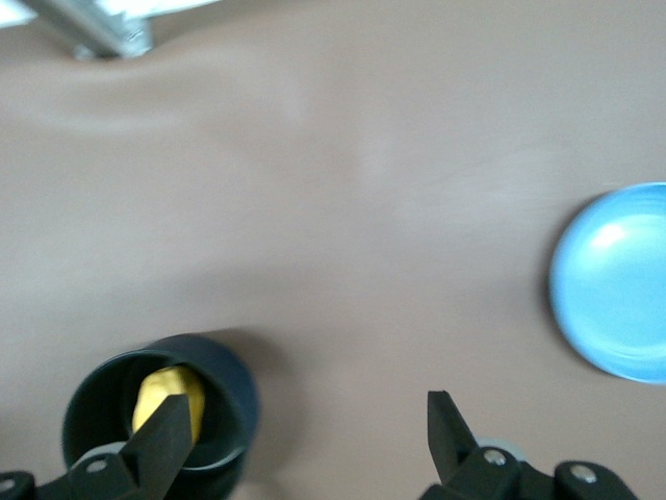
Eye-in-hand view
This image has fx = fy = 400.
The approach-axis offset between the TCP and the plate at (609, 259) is 252mm.
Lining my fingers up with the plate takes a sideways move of 297mm to the right.
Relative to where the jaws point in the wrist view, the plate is 22mm up.
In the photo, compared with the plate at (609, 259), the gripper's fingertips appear lower.
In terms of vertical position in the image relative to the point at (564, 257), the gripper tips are further down.
